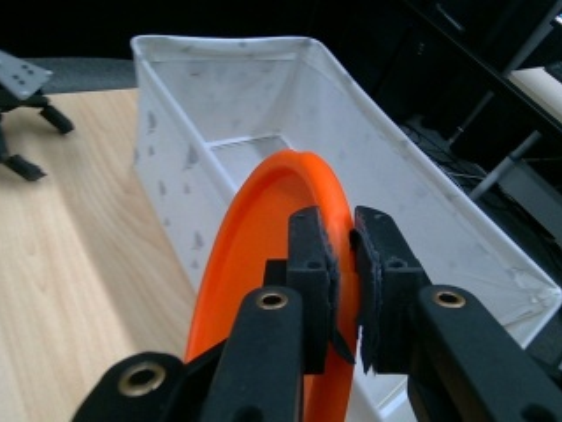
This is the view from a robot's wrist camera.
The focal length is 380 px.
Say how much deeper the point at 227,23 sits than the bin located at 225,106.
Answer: 38.1 inches
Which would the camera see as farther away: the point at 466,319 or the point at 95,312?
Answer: The point at 95,312
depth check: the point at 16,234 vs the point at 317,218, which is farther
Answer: The point at 16,234
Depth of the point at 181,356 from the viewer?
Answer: 16.5 inches
